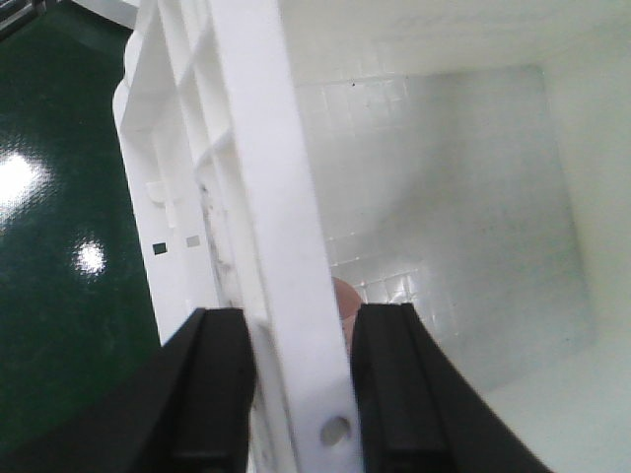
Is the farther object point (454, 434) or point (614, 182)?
point (614, 182)

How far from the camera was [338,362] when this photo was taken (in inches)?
3.69

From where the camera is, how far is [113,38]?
0.420 metres

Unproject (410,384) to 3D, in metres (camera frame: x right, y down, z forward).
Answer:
(0.017, 0.028, 0.079)

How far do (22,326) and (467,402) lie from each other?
1.199ft

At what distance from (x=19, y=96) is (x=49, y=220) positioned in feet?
0.344

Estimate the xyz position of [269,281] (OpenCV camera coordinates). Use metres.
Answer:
(-0.007, 0.013, 0.094)

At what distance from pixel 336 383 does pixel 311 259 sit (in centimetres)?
2.4

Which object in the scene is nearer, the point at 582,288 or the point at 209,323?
the point at 209,323

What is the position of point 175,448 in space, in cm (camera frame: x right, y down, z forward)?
(-1.9, 3.5, 7.2)

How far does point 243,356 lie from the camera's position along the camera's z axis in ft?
0.310

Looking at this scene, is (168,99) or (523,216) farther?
(523,216)

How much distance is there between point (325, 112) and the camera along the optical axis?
1.236ft

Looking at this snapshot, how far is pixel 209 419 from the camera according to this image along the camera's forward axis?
3.06 inches

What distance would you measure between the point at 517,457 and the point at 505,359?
1.235 feet

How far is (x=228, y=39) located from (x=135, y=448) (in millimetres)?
78

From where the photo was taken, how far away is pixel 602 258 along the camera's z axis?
1.367ft

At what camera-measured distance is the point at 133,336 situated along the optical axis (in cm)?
37.5

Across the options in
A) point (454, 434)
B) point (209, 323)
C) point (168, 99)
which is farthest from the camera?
point (168, 99)

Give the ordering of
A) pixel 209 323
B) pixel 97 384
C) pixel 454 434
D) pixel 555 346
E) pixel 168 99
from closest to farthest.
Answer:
pixel 454 434, pixel 209 323, pixel 168 99, pixel 97 384, pixel 555 346

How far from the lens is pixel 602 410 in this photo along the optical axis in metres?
0.345

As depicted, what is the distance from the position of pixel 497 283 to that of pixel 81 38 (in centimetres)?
40.1

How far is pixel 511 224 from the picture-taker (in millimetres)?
409
